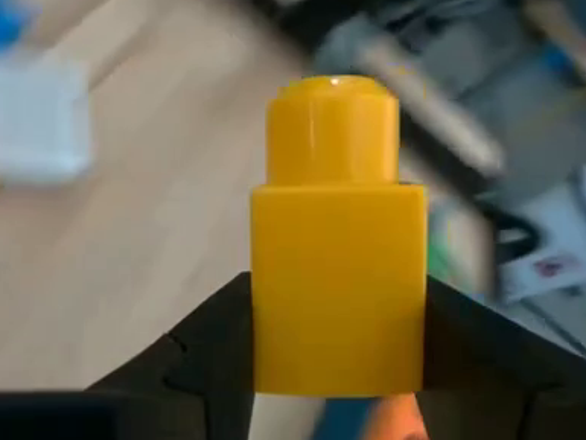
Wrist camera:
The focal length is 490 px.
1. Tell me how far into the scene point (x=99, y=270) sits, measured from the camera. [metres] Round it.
about 0.33 metres
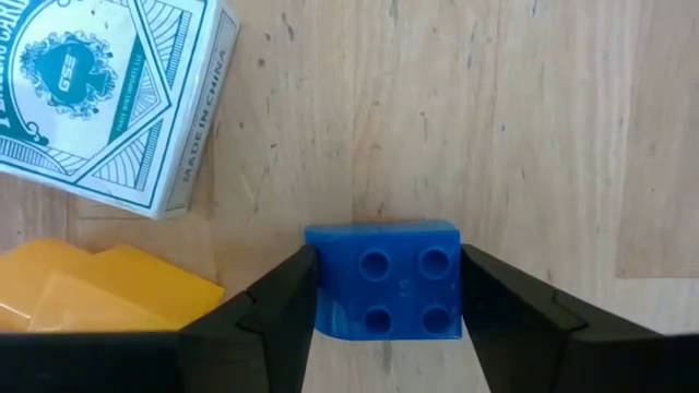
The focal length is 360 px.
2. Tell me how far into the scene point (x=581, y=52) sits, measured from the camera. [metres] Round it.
about 0.11 metres
